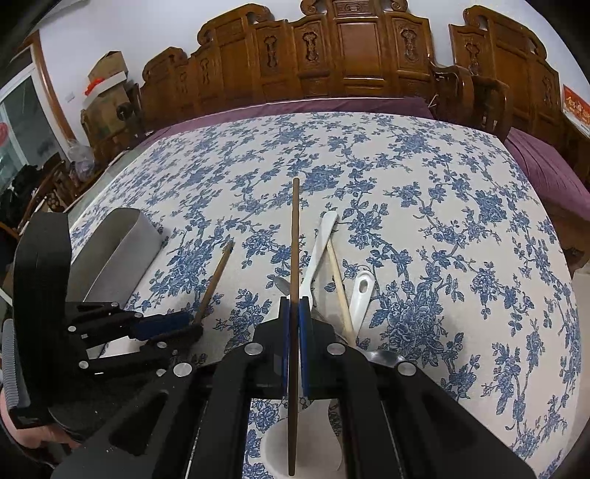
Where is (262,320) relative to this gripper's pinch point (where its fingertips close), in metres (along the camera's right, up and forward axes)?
(-0.027, -0.022, 0.050)

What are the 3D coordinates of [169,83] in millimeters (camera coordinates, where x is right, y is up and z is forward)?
(-907, 1211, 1147)

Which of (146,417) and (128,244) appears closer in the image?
(146,417)

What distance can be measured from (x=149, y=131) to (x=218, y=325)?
205.0 cm

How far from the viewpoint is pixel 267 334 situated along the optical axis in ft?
0.294

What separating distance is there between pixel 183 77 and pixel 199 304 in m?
1.665

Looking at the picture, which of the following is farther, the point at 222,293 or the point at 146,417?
the point at 222,293

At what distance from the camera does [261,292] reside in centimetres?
19.7

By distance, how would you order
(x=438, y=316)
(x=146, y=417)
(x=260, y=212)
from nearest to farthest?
(x=146, y=417) → (x=438, y=316) → (x=260, y=212)

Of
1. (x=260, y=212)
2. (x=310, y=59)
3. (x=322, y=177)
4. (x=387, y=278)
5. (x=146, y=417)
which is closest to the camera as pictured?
(x=146, y=417)

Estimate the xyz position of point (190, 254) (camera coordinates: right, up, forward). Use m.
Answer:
(-0.120, -0.007, 0.246)

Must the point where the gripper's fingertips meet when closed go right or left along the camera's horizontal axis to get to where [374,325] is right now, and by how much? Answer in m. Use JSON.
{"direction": "right", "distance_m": 0.060}

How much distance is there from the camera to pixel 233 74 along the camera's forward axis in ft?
3.289

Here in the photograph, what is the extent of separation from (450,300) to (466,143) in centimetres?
33.7

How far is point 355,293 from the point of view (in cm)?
16.8

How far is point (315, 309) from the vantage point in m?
0.174

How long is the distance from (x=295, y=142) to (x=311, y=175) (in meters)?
0.120

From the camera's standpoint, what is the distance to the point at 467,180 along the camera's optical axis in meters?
0.235

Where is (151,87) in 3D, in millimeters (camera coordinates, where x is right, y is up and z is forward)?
(-1147, 1296, 1204)

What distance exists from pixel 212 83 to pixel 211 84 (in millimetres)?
17

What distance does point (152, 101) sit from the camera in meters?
1.285

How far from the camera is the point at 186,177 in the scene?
0.384m

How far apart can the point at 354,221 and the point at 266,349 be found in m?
0.177

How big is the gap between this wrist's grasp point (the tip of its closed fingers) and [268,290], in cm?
7.1

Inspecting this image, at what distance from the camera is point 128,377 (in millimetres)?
92

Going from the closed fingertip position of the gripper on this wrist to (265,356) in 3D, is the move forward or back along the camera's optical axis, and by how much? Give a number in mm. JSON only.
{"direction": "back", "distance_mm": 53}

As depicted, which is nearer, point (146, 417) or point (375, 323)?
point (146, 417)
